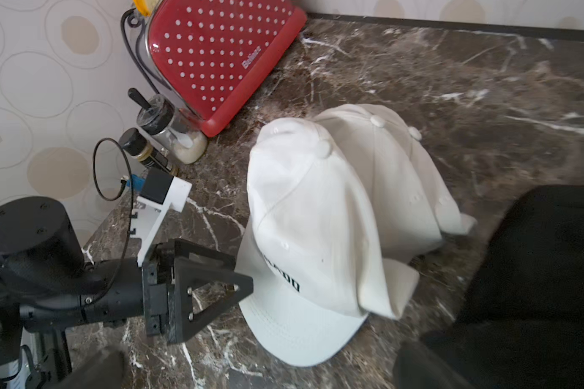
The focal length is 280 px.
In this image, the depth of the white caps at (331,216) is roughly 7.8 in.
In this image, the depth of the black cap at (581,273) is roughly 6.0 in.
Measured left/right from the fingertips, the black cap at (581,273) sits 6.7 in to the right.
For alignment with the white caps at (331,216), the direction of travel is right.
